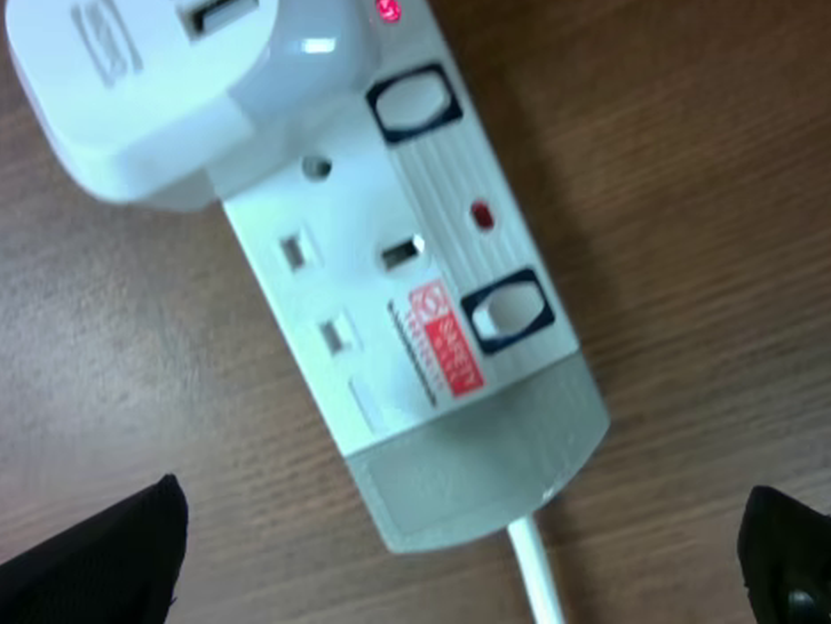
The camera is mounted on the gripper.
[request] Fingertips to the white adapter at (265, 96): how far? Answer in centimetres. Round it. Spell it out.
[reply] eight centimetres
